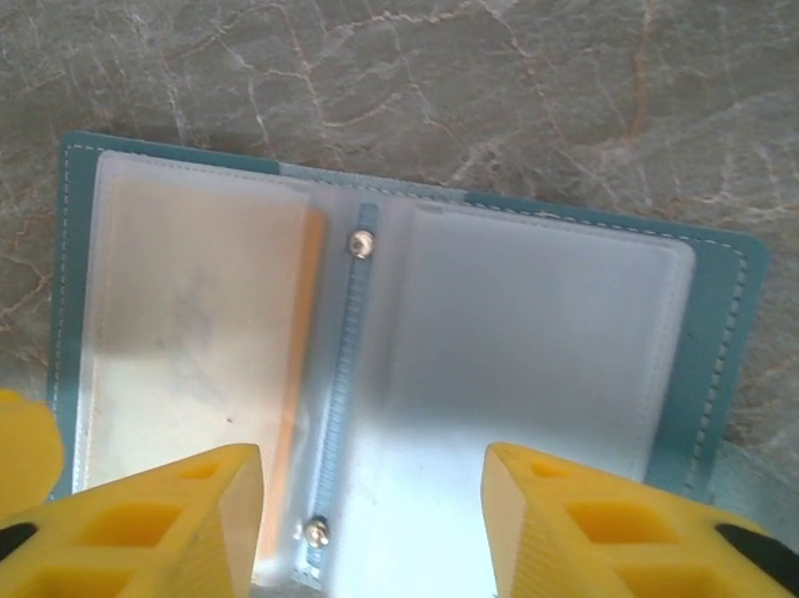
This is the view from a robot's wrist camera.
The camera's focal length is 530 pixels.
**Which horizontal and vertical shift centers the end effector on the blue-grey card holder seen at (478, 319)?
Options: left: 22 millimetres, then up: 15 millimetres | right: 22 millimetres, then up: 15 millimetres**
right: 22 millimetres, then up: 15 millimetres

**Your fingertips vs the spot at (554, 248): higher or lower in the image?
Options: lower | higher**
lower

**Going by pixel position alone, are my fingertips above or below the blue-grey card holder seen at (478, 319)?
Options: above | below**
below

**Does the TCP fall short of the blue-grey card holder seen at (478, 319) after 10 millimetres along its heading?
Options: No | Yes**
Yes

